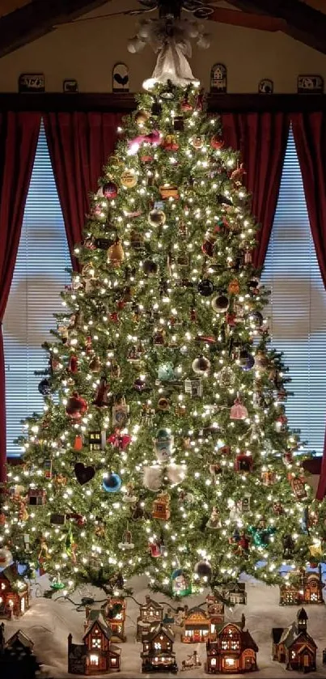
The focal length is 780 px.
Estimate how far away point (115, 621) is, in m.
3.69
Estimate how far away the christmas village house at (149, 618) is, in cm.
370.3
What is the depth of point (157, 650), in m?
3.41
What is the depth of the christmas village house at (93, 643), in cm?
340.0
